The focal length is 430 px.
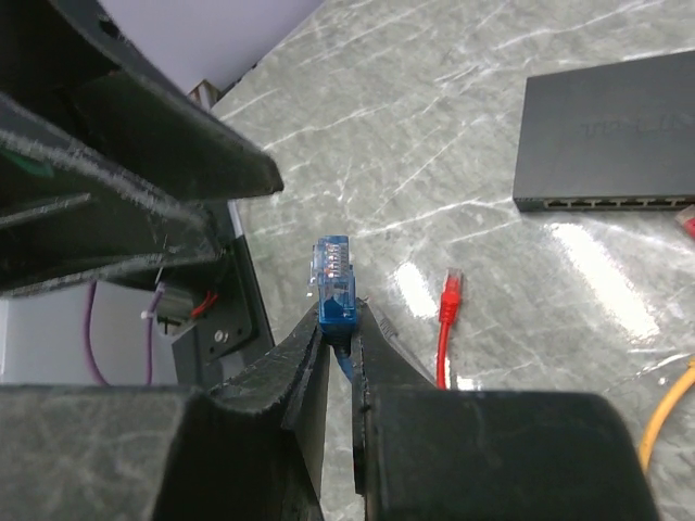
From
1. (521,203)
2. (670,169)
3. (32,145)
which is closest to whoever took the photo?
(32,145)

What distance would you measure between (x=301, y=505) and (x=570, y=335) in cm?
25.2

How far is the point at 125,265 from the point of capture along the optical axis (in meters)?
0.128

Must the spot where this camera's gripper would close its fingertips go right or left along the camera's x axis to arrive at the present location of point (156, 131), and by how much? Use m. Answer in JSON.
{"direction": "left", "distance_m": 0.065}

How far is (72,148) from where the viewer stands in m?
0.112

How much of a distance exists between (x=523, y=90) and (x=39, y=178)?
341 mm

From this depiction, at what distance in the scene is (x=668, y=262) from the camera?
0.858ft

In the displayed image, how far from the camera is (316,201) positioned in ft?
1.405

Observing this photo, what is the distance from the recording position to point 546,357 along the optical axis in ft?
0.922

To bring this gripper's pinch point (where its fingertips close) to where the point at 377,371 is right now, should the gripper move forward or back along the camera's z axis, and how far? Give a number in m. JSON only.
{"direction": "back", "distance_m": 0.065}

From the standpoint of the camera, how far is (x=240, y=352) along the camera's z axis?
41.7cm

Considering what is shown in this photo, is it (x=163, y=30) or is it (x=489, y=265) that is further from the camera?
(x=163, y=30)

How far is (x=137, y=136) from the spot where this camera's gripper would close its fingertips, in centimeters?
9.8

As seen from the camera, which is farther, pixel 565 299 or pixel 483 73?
pixel 483 73

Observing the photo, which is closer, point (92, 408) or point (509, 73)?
point (92, 408)

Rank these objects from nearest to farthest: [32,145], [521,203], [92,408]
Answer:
[92,408] → [32,145] → [521,203]

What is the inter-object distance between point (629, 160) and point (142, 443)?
12.22 inches

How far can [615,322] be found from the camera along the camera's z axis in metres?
0.267

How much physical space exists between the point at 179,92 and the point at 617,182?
0.255m

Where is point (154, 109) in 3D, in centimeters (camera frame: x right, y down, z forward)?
(-6.9, -5.1, 14.6)

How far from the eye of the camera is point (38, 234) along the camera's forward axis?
0.436 ft

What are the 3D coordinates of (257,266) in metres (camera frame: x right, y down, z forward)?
(-0.101, 0.008, 0.443)

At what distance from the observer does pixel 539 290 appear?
0.295 m

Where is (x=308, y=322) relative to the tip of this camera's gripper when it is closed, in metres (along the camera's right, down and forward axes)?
(-0.008, -0.001, -0.031)

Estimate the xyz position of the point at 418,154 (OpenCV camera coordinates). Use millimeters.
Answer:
(56, -92, 381)

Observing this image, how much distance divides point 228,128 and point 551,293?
23.9cm

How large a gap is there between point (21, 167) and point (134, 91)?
4.5 cm
